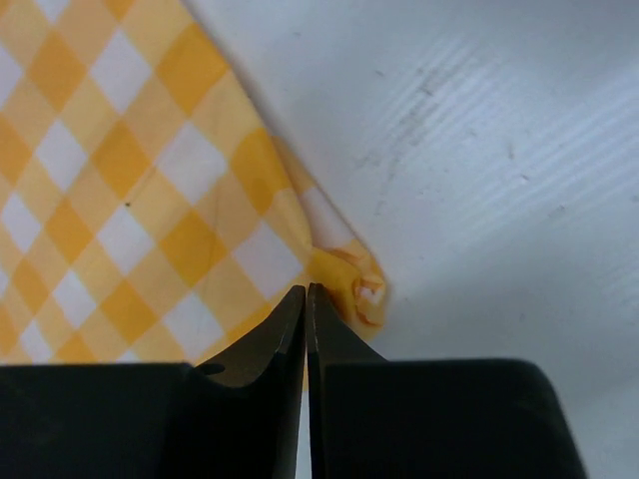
Query: Forward distance along the gripper's axis, fingertips to the cloth at (120, 200)?
Result: 4.7 centimeters
Query: teleop check: sideways distance from claw to the cloth at (120, 200)?
Result: 8.5 centimeters left
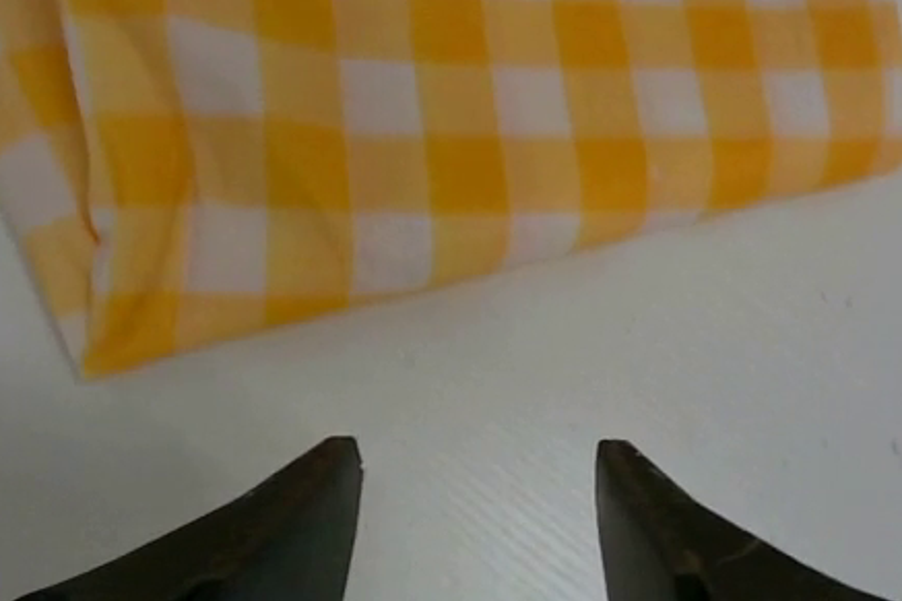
Query: Forward distance along the gripper's axis, fingertips to the checked cloth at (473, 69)?
Result: 16.0 centimeters
Query: teleop check: sideways distance from claw to the checked cloth?
Result: 0.9 centimeters left
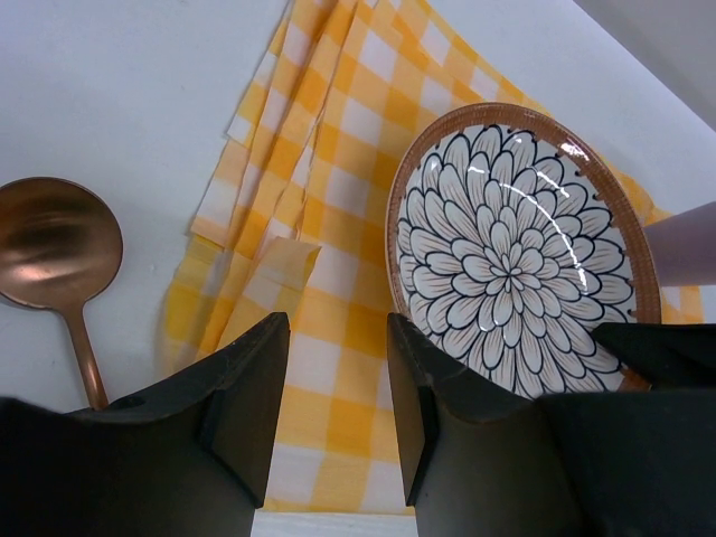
Query: Forward distance along the gripper's axis, fingertips to the plate at (515, 246)?
Result: 12.2 centimeters
Query: teleop check: sideways distance from claw to the plate at (515, 246)?
Result: 11.2 centimeters right
